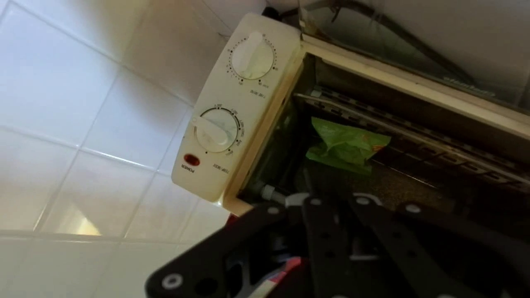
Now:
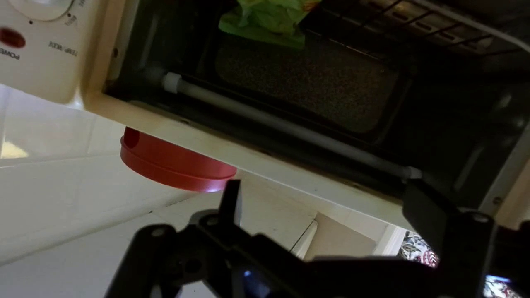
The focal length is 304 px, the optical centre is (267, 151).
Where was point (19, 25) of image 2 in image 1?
[199, 153]
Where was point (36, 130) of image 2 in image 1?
[153, 218]
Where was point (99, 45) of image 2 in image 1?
[241, 167]
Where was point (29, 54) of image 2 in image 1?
[200, 170]
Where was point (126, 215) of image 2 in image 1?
out of view
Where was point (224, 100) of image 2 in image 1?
hidden
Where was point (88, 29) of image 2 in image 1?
[237, 158]
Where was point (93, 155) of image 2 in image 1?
[182, 244]
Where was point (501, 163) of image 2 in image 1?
out of view
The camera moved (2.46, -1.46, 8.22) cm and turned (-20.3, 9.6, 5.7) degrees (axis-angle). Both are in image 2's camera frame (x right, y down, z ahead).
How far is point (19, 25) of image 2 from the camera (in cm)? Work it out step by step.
Same point in image 1: (199, 153)
Lens distortion: small
Without the rotation = (199, 153) rotated by (20.3, -9.6, -5.7) degrees = (131, 48)
Disparity in x = 131 - 19 = 112 px
Pixels from centre = 131 - 267 = -136 px
Depth = (focal length · move right - pixels from centre · move ahead) / disparity = (304 · 2.46 - (-136) · 8.22) / 112 = (747.84 - (-1117.92)) / 112 = 1865.76 / 112 = 16.7 cm
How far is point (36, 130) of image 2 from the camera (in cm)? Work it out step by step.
Same point in image 1: (153, 218)
Lens distortion: small
Without the rotation = (153, 218) rotated by (20.3, -9.6, -5.7) degrees = (96, 124)
Disparity in x = 96 - 36 = 60 px
Pixels from centre = 96 - 267 = -171 px
Depth = (focal length · move right - pixels from centre · move ahead) / disparity = (304 · 2.46 - (-171) · 8.22) / 60 = (747.84 - (-1405.62)) / 60 = 2153.46 / 60 = 35.9 cm
